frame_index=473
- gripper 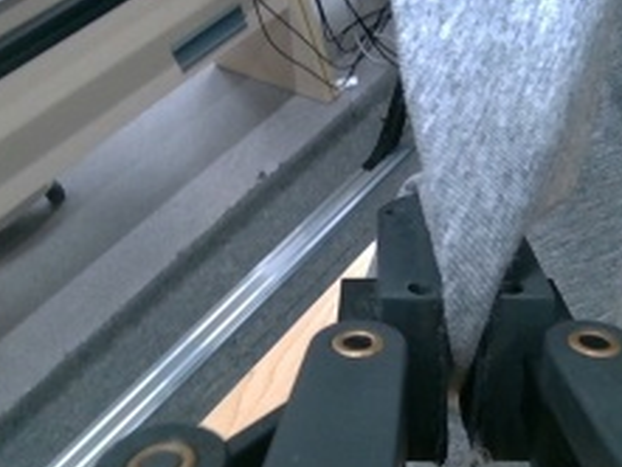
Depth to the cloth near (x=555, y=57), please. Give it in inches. Maybe 3.0 inches.
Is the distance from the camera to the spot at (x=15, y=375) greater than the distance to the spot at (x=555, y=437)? yes
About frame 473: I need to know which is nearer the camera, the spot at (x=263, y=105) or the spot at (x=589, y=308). The spot at (x=589, y=308), by the look of it.
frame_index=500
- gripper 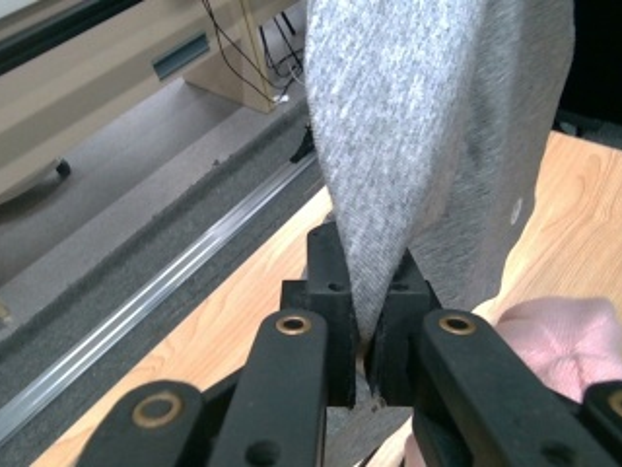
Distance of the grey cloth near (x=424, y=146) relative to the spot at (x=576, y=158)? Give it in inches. Roughly 20.0 inches.
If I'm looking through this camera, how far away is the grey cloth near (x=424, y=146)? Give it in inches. It's roughly 3.2 inches from the lens.
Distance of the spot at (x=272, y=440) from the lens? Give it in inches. It's roughly 2.0 inches from the lens.
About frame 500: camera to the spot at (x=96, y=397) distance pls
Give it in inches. Close to 41.3 inches.
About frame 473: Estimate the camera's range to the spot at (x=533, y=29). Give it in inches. About 3.0 inches from the camera.
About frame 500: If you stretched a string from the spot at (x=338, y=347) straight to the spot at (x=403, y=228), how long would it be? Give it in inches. Around 1.0 inches.
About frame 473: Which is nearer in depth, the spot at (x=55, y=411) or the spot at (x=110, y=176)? That would be the spot at (x=55, y=411).
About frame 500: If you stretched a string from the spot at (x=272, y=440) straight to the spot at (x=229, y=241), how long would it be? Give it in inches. Close to 50.0 inches.
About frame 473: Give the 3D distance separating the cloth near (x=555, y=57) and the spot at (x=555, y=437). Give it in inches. 1.9 inches
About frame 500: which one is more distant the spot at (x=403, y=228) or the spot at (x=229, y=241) The spot at (x=229, y=241), I'd say.
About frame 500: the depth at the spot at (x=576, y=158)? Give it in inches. That's 19.4 inches.
